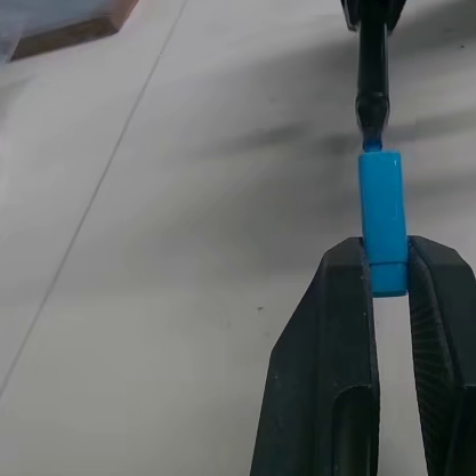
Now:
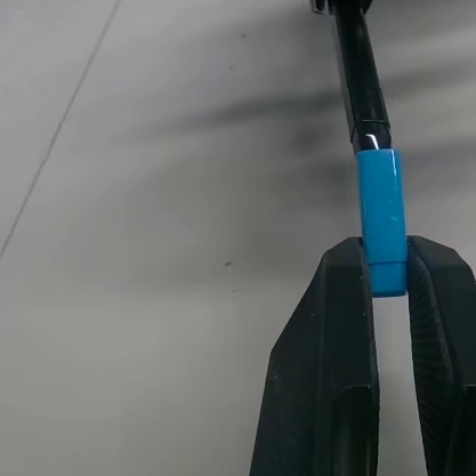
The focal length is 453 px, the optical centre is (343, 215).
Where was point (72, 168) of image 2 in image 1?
[110, 209]
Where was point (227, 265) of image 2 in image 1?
[254, 291]
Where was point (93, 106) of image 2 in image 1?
[129, 154]
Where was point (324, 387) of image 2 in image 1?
on the gripper
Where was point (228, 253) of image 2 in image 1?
[255, 281]
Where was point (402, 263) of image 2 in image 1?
on the gripper
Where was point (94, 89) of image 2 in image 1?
[131, 139]
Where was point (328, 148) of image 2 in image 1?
[345, 186]
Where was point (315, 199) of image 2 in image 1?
[334, 230]
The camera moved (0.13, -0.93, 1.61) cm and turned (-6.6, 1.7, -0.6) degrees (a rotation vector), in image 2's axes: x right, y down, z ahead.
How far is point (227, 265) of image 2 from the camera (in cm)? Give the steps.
Match in image 1: (254, 291)
Lens distortion: small
With the camera's turn undone = (254, 291) rotated by (6.6, -1.7, 0.6) degrees = (241, 237)
Shift in y = 237 - 265 = -28 px
Pixels from centre = 237 - 215 = 22 px
Depth = (focal length × move down - pixels from centre × move ahead) / shift = (453 × (-0.93) - 22 × 1.61) / (-28) = (-421.29 - 35.42) / (-28) = -456.71 / (-28) = 16.3 cm
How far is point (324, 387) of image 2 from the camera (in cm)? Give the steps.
Match in image 1: it moves with the camera, so can't triangulate
Depth by eye ≈ 6.0 cm
